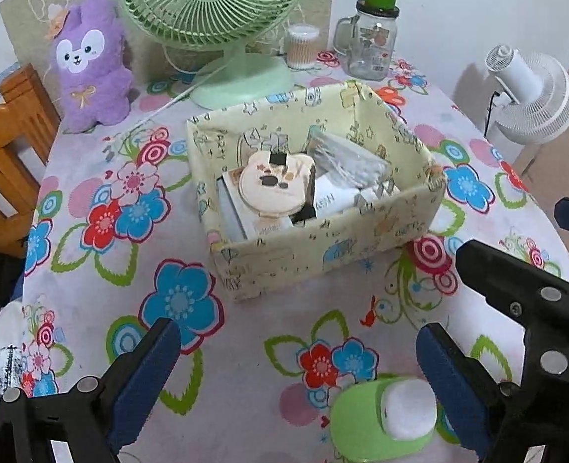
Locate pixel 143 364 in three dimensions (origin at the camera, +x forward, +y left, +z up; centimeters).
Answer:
(8.3, 4.5, -4.2)

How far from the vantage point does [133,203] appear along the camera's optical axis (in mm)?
344

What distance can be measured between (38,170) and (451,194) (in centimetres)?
79.8

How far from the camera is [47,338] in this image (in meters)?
0.248

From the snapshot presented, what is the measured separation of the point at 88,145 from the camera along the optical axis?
41.1 cm

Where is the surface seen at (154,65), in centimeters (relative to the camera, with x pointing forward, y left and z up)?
(47.7, 24.7, 31.1)

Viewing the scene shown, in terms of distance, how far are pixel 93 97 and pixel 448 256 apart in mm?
546

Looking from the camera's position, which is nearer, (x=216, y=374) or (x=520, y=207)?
(x=216, y=374)

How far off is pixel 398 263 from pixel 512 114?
675 millimetres

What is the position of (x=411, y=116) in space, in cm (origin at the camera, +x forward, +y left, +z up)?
(43.8, -20.3, 18.6)

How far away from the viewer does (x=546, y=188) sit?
1.024 m

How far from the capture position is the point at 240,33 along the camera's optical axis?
0.315 meters

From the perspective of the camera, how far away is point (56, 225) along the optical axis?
0.328 m

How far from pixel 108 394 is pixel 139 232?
28.3 cm

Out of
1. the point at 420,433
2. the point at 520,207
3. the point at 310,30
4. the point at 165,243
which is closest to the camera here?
the point at 420,433

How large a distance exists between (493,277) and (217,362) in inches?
9.12

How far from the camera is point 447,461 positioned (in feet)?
0.623

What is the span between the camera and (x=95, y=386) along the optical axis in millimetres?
68

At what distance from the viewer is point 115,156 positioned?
15.39 inches

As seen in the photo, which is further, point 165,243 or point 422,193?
point 165,243

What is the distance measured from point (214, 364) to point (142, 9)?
38.5 centimetres

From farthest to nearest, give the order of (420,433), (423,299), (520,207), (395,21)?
(395,21), (520,207), (423,299), (420,433)

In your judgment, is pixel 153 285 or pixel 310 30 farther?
pixel 310 30
